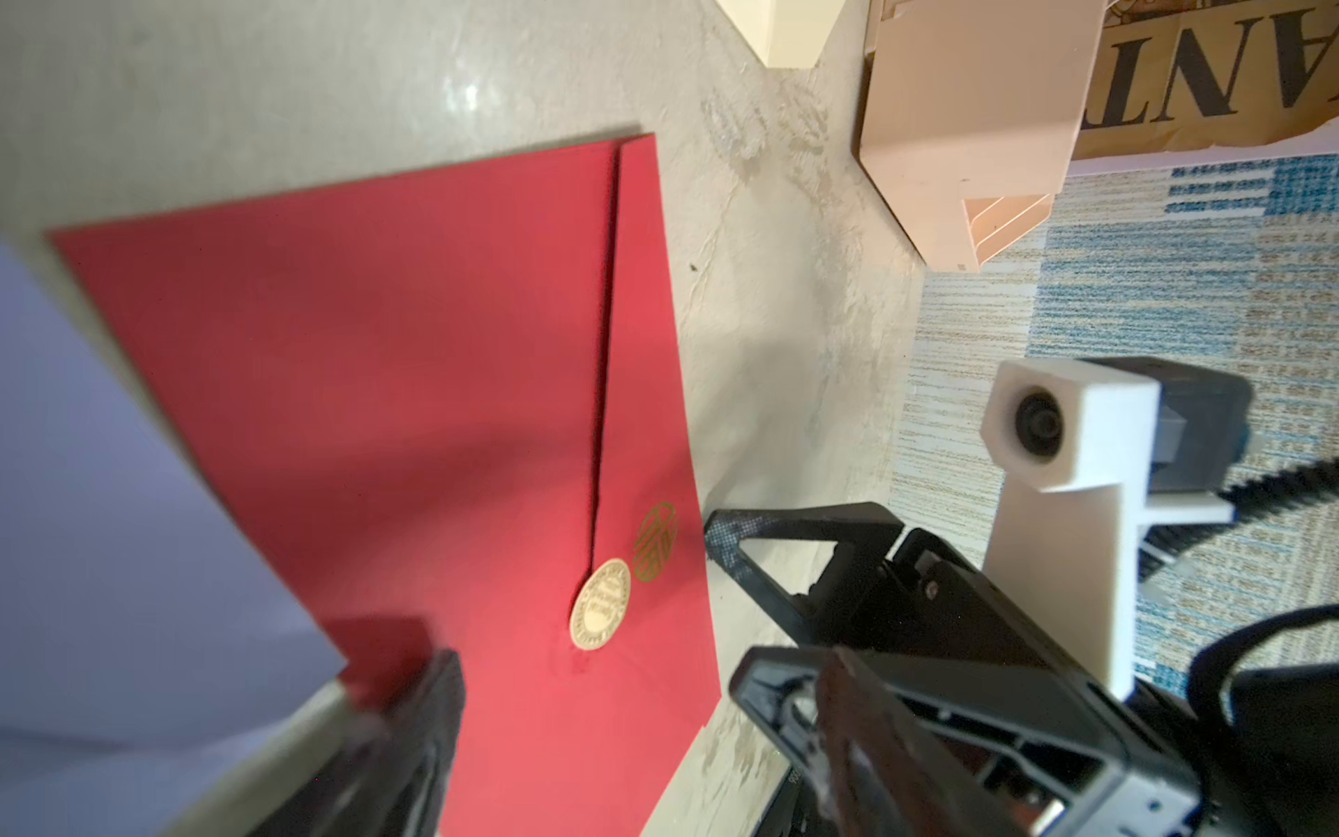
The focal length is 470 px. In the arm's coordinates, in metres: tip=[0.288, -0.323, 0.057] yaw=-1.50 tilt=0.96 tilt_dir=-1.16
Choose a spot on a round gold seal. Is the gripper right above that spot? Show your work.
Round gold seal: pixel (600, 614)
Where the gripper would land: (532, 607)
Error right in the image ≈ 0.024 m
Error up in the image ≈ -0.016 m
Image right, in the arm's axes = (cos(yaw), sin(yaw)) = (cos(-1.50), sin(-1.50)) = (0.071, -0.997)
Image up, in the arm's axes = (-sin(yaw), cos(yaw)) = (0.997, 0.071)
Move = error right × image right + error up × image up = 0.024 × (0.071, -0.997) + (-0.016) × (0.997, 0.071) = (-0.014, -0.025) m
New position = tip + move = (0.288, -0.323) + (-0.014, -0.025) = (0.274, -0.348) m
Length of the move = √((-0.014)² + (-0.025)²) = 0.029 m
Lined up (within 0.02 m)? 0.029 ≥ 0.02, so no
